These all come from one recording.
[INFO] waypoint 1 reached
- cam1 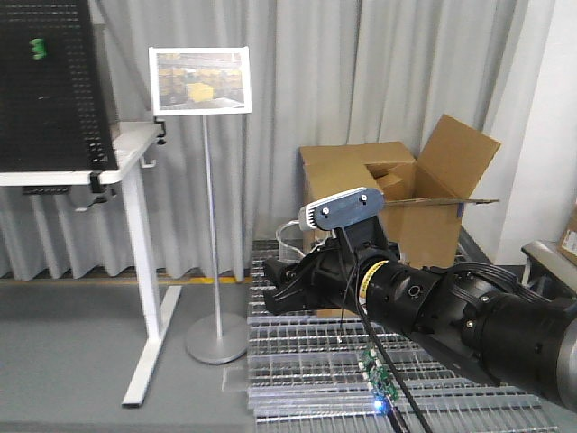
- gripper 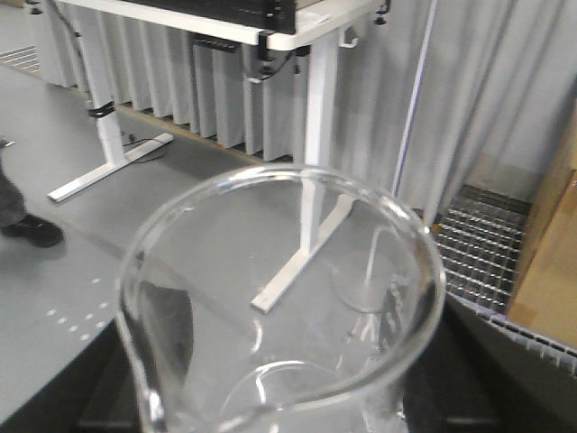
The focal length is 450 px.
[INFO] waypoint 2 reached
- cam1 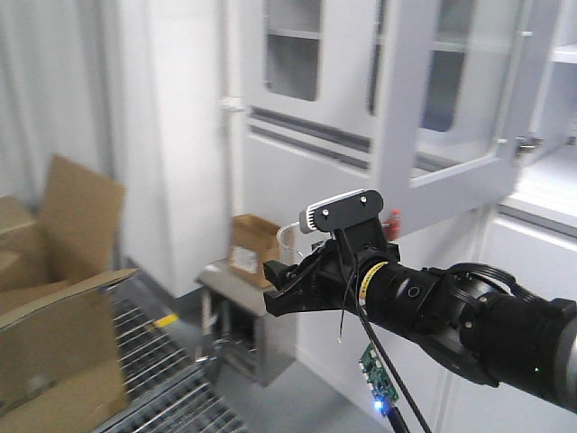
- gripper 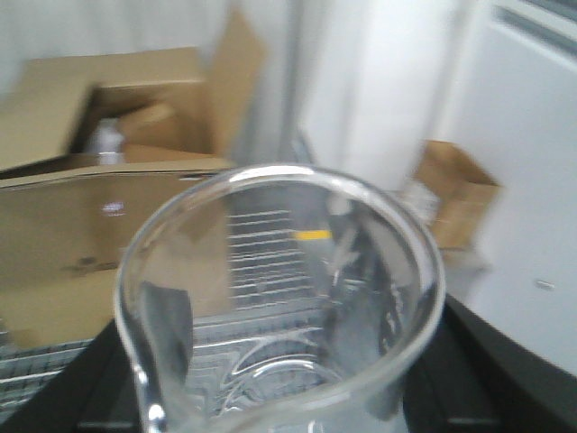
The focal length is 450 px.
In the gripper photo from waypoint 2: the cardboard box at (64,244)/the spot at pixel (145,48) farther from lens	The spot at pixel (145,48)
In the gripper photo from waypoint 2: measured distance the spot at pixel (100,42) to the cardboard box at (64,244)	0.7 meters
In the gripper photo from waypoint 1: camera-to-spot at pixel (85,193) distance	1.9 meters
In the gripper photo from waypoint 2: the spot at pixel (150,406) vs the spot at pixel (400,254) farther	The spot at pixel (400,254)
